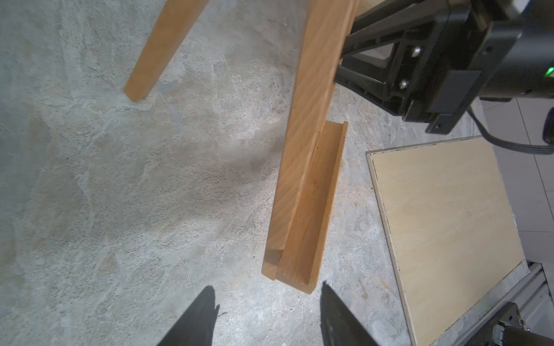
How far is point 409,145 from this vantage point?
14.47 inches

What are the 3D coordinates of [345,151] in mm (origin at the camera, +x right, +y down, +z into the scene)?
(119, -44, 301)

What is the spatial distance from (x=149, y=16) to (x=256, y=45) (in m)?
0.127

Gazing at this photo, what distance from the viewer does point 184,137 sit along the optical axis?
0.212 m

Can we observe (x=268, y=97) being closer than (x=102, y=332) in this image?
No

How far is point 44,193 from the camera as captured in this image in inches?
6.35

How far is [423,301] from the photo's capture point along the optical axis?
12.32 inches

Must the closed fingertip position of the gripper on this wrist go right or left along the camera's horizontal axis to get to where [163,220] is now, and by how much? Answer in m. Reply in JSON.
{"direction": "left", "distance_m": 0.105}

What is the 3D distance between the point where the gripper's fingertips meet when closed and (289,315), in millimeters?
165

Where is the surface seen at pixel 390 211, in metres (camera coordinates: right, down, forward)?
(0.199, 0.047, 0.316)

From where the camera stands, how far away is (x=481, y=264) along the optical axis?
39.9cm

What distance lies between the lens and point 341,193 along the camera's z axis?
0.937 ft

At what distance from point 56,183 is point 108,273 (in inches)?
3.34

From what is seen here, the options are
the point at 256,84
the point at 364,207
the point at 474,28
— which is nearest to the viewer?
the point at 474,28

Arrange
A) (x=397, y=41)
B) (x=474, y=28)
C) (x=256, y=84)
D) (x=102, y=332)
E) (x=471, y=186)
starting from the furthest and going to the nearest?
1. (x=471, y=186)
2. (x=256, y=84)
3. (x=102, y=332)
4. (x=397, y=41)
5. (x=474, y=28)

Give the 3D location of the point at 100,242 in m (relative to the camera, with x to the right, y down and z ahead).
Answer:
(-0.149, 0.050, 0.170)

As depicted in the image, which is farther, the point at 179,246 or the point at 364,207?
the point at 364,207

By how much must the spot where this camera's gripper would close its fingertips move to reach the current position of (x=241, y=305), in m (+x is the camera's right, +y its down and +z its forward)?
(-0.029, 0.074, 0.113)

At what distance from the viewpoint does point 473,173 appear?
0.445 m

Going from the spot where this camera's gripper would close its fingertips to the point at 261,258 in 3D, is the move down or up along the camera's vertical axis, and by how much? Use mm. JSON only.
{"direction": "down", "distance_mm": 34}

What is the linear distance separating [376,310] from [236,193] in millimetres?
257

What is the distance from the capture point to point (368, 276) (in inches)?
11.10

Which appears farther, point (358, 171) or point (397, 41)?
point (358, 171)

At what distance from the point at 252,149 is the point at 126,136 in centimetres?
12.9

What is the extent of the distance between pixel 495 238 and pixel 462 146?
0.683 ft

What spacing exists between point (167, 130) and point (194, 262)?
0.132 meters

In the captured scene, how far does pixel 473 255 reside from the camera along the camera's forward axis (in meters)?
0.393
